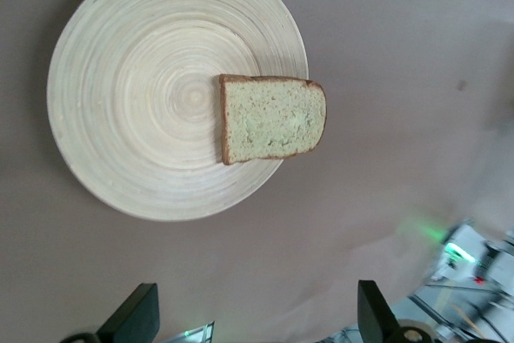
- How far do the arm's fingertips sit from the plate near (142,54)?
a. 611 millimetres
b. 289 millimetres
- b.
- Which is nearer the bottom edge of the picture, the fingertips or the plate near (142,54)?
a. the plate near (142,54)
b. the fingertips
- b.
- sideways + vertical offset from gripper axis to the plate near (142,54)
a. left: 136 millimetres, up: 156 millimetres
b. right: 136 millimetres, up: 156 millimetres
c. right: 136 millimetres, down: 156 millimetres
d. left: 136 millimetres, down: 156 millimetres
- a.
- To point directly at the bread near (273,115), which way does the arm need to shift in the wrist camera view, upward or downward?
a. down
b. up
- b.
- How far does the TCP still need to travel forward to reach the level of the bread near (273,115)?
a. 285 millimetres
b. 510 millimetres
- a.
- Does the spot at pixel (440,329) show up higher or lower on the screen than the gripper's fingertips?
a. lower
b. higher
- a.
